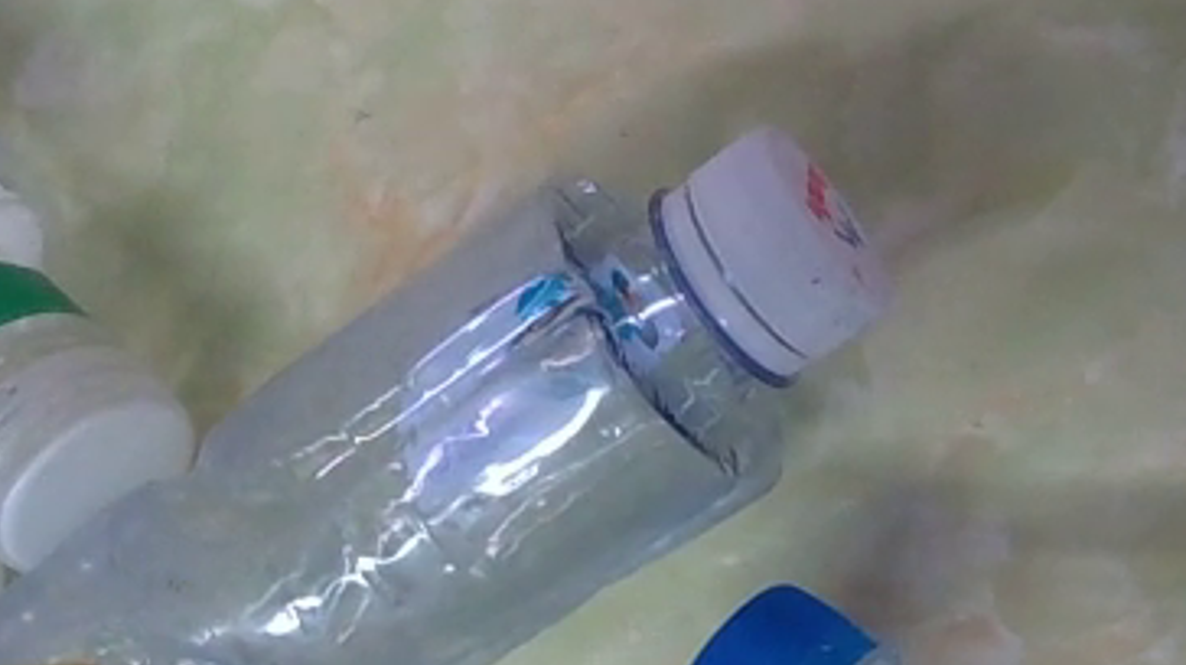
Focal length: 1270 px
Picture-wise, does getting the white cap at (773, 255) to the blue cap at (773, 663) require moving it down or up?
Down

Which way does the white cap at (773, 255) need to move, left or right, to be horizontally centred in the photo?
Left

Is the white cap at (773, 255) less broad than 0.99 cm?
No

